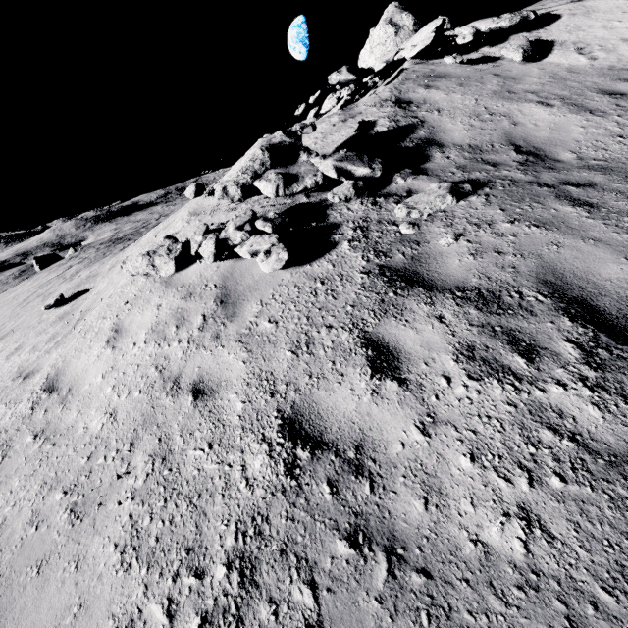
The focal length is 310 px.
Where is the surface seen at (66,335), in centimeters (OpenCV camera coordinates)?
(-489, 42, 620)

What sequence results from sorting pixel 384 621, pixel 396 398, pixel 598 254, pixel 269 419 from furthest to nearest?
1. pixel 598 254
2. pixel 269 419
3. pixel 396 398
4. pixel 384 621

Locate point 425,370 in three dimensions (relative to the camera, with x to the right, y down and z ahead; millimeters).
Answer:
(1032, 523, 2908)

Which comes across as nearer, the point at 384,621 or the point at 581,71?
the point at 384,621

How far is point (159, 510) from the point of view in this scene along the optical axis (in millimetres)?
2658

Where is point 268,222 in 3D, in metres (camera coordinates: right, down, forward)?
(-0.74, -1.49, 5.09)

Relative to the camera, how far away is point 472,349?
2932 mm

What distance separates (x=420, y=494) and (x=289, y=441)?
1119 mm

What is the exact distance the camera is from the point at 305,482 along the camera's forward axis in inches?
98.6

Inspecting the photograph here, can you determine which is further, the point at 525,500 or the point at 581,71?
the point at 581,71

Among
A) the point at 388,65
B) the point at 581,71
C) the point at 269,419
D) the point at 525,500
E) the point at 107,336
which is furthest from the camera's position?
the point at 388,65

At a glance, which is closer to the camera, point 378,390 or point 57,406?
point 378,390

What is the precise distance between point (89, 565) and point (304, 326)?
2.76 m

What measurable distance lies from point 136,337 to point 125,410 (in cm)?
129

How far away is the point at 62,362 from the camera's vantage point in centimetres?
488

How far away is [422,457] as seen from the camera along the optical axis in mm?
2410

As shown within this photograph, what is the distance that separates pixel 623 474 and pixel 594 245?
2.50 metres

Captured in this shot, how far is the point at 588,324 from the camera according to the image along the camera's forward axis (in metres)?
2.81

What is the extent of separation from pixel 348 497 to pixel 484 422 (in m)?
1.20

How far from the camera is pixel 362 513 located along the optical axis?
226 cm

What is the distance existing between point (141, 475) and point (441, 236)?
4.38 meters

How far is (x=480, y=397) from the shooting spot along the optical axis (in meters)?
2.61

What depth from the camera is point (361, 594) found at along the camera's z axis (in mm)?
1914
